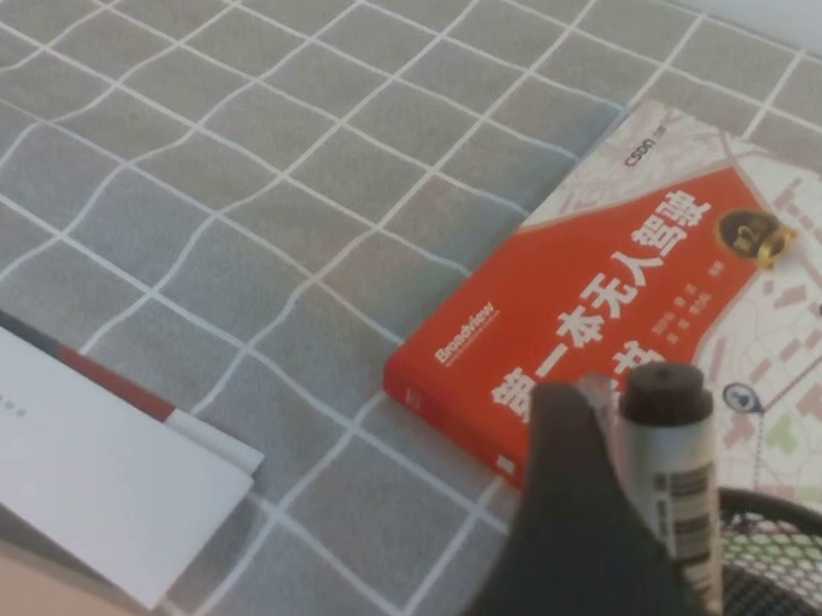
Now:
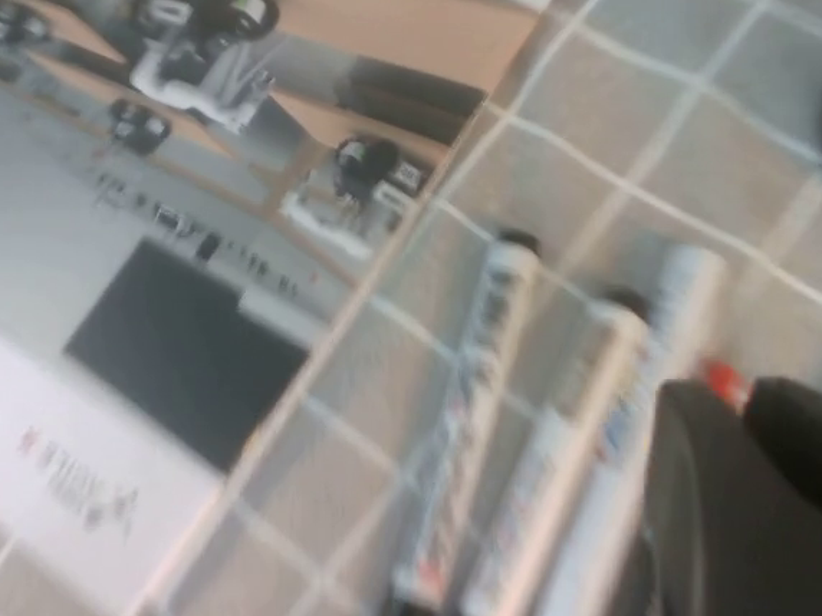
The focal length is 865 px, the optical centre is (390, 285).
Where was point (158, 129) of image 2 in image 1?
out of view
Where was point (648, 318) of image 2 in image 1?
out of view
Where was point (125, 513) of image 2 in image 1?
out of view
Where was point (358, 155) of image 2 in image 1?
out of view
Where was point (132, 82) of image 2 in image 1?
out of view
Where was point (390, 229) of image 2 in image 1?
out of view
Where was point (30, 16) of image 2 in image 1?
out of view
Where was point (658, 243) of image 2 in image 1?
out of view
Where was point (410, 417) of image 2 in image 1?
out of view
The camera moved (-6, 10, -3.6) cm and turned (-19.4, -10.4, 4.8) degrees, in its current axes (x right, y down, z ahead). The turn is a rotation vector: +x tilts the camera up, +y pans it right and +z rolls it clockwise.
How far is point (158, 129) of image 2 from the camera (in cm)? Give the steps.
Same point in image 1: out of view, so can't triangulate
Depth by eye ≈ 32.1 cm
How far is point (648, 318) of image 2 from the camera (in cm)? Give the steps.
Same point in image 1: out of view, so can't triangulate
Depth by eye ≈ 25.8 cm
